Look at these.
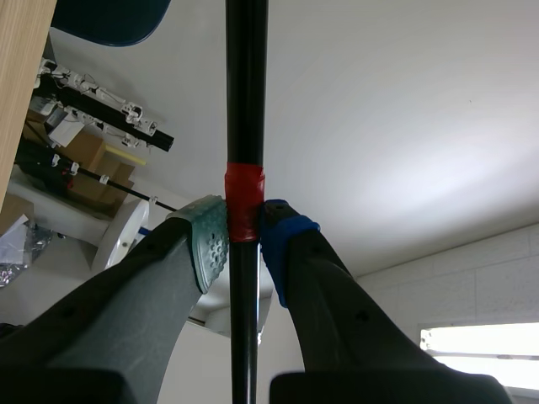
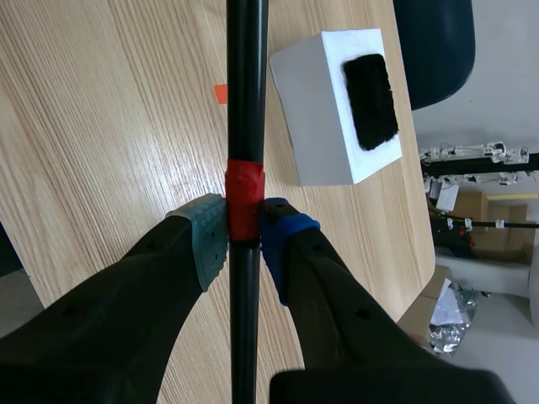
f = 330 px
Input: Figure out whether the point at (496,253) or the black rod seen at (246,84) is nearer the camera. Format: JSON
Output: {"result": "black rod seen at (246,84)"}
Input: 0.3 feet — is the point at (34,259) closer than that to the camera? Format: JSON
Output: {"result": false}
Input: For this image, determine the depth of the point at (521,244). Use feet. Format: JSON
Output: {"result_ft": 7.1}
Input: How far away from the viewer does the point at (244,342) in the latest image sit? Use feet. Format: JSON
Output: {"result_ft": 0.5}
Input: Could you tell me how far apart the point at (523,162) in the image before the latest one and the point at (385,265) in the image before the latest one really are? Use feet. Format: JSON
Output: {"result_ft": 4.6}
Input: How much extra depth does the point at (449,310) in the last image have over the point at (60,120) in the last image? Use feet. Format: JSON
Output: {"result_ft": 5.8}
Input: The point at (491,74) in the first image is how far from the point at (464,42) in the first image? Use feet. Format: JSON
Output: {"result_ft": 0.5}
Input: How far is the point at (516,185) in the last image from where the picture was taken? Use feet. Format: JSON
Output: {"result_ft": 6.8}
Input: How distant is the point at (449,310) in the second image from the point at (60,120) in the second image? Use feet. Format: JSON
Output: {"result_ft": 7.5}
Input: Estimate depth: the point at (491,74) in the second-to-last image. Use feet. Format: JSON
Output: {"result_ft": 3.5}
